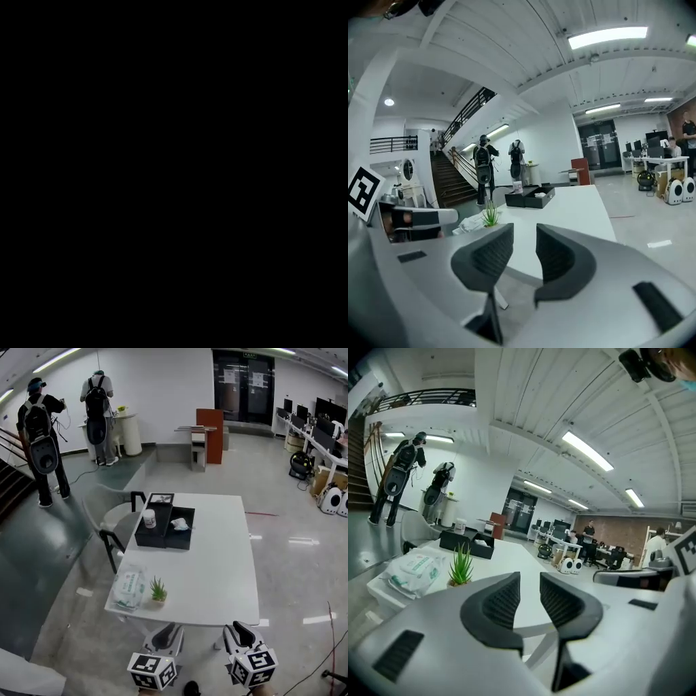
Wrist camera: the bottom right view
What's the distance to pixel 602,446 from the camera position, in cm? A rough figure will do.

147 cm

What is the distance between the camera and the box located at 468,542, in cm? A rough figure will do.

45 cm

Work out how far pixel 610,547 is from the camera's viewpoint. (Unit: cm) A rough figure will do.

368 cm

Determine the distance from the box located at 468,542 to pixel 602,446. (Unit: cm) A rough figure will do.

270 cm

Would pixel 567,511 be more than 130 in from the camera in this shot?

yes

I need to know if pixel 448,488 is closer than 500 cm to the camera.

yes

